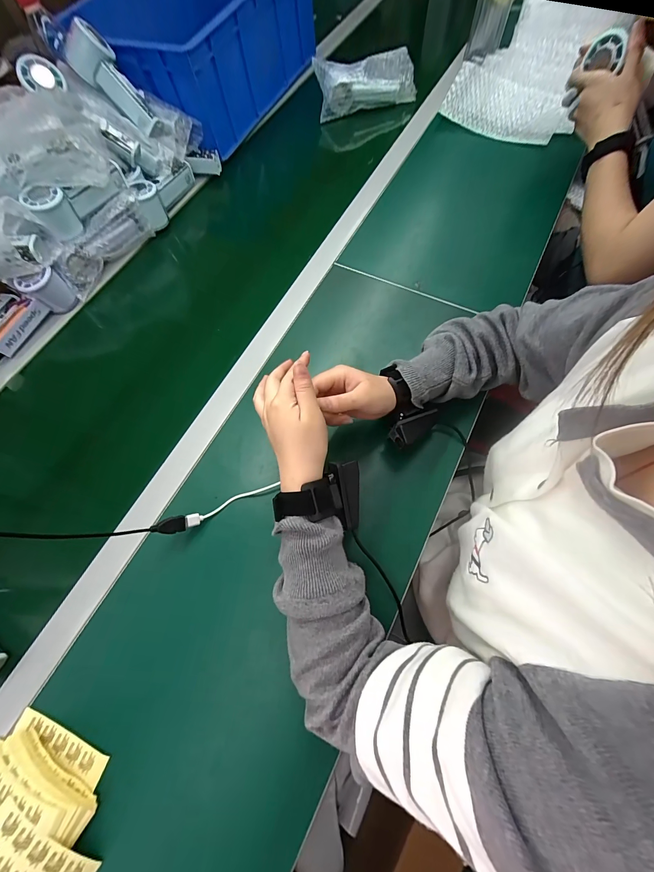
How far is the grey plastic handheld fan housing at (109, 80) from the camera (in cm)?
55.9
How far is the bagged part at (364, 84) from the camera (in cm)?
65.6
